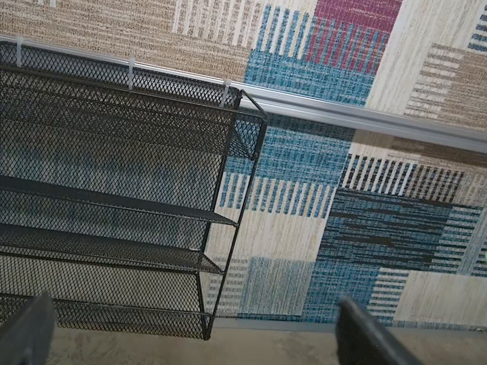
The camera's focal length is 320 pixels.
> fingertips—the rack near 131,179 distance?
0.419 metres
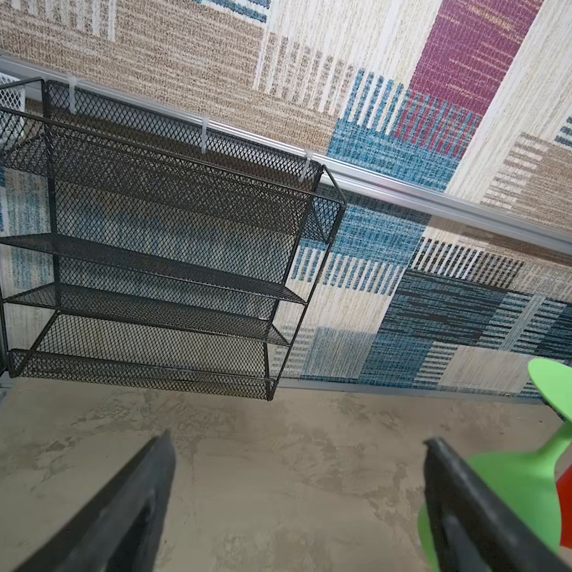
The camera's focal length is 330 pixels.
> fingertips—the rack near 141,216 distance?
0.445 metres
